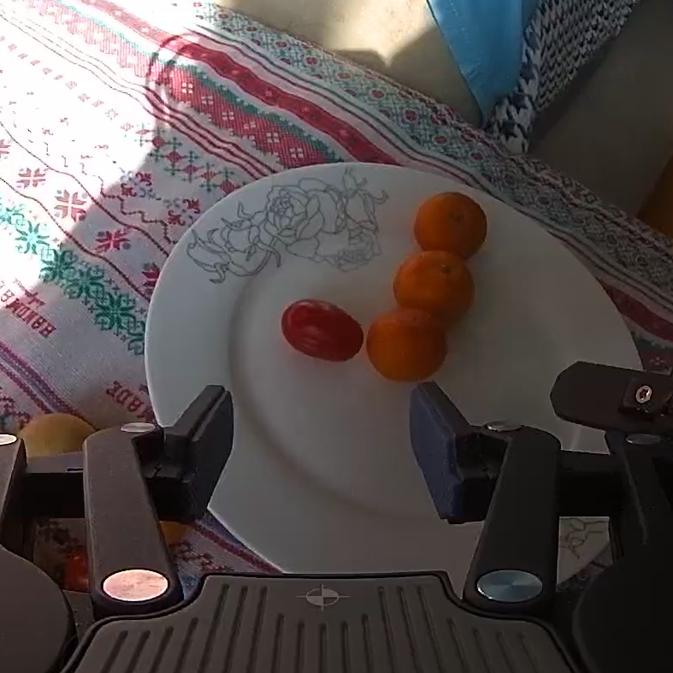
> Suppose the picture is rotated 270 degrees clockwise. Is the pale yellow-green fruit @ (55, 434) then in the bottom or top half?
Bottom
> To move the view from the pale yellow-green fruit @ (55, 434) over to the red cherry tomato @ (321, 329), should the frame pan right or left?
Right
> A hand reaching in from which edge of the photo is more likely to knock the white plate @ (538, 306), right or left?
Right
